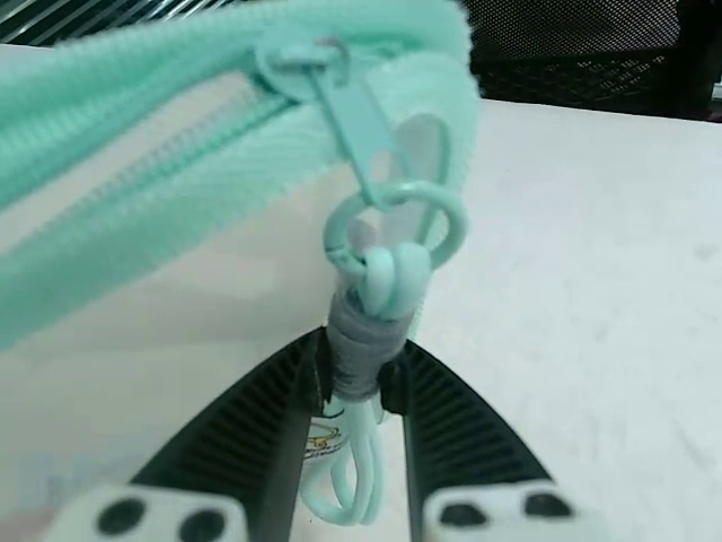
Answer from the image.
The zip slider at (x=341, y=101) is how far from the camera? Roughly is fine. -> I'd estimate 10 cm.
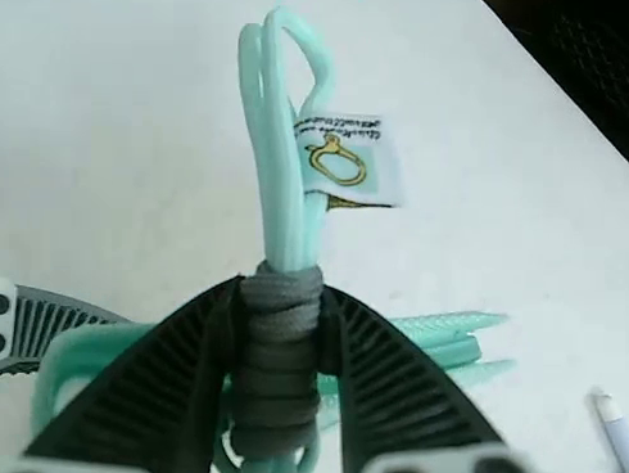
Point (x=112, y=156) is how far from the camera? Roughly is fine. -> I'd estimate 37 cm.
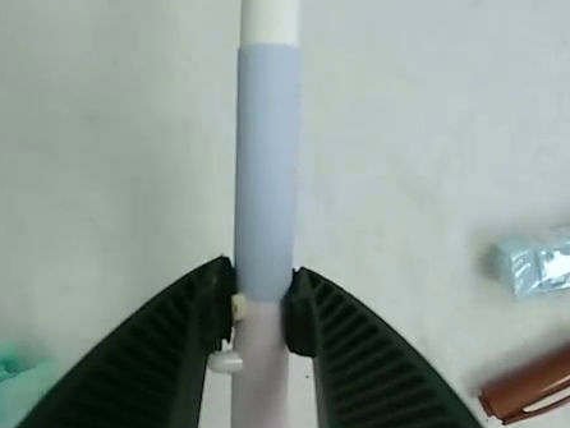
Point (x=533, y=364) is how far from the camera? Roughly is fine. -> I'd estimate 20 cm.
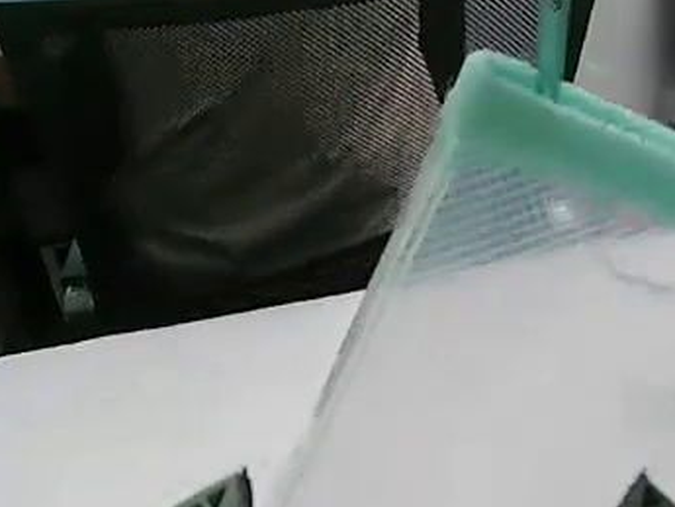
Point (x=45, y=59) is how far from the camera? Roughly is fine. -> I'd estimate 77 cm.
